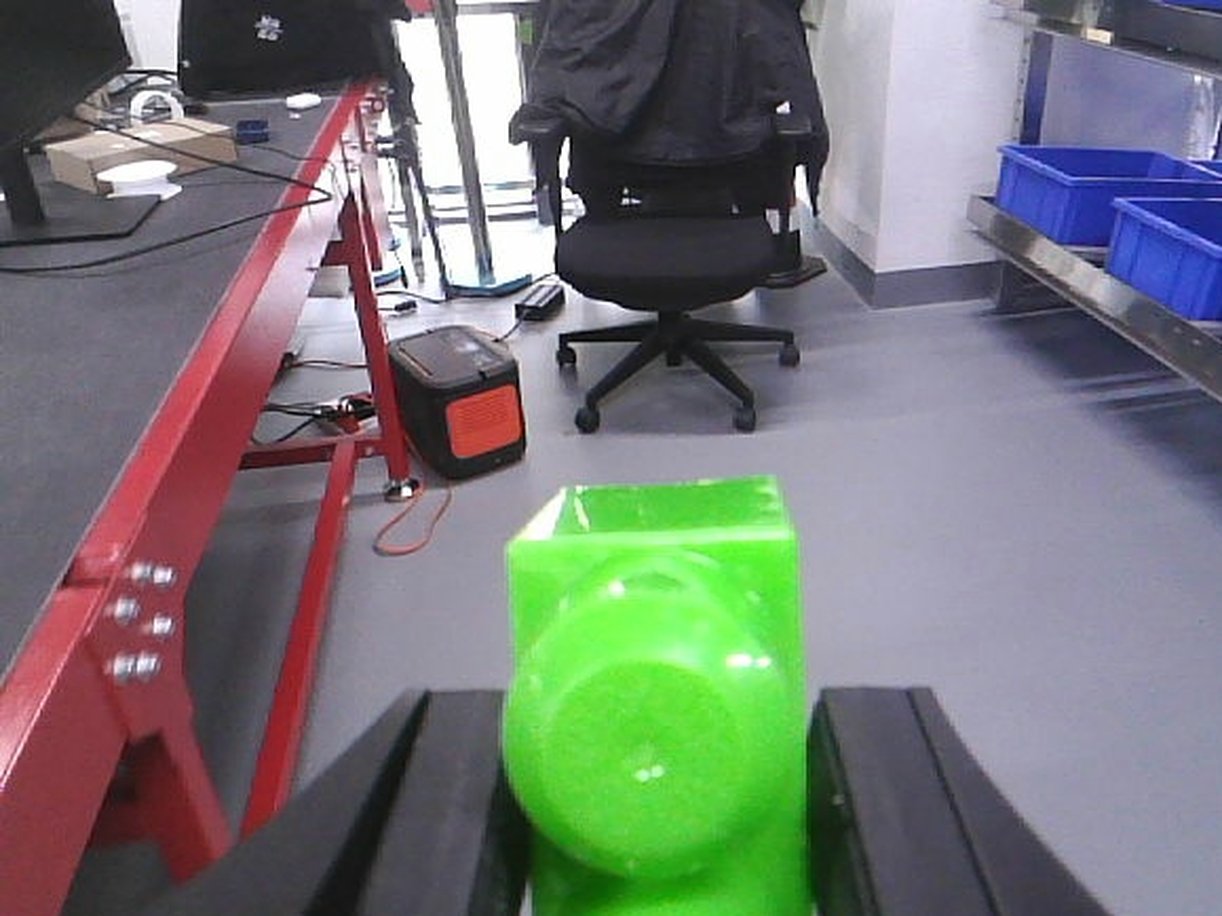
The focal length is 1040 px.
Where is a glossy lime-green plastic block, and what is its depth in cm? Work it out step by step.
Pixel: (655, 722)
Edge pixels: (505, 749), (805, 743)
Span in the image = √((805 - 505)² + (749 - 743)²) = 300 px
Physical span ≈ 2.7 cm
Depth = focal length × physical span / span in the image = 1040 × 2.7 / 300 = 9.4 cm
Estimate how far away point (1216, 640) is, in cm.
175.2
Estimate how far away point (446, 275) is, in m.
3.241
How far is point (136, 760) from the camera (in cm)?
81.6
